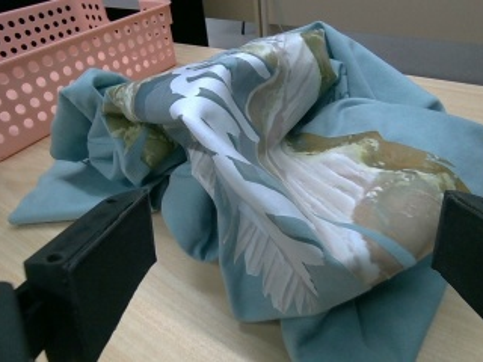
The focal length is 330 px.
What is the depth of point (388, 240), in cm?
12.6
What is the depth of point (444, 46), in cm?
219.8
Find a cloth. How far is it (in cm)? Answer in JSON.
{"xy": [310, 154], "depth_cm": 18.0}
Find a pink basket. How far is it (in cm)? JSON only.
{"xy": [52, 26], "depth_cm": 50.0}
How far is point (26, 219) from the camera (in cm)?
24.4
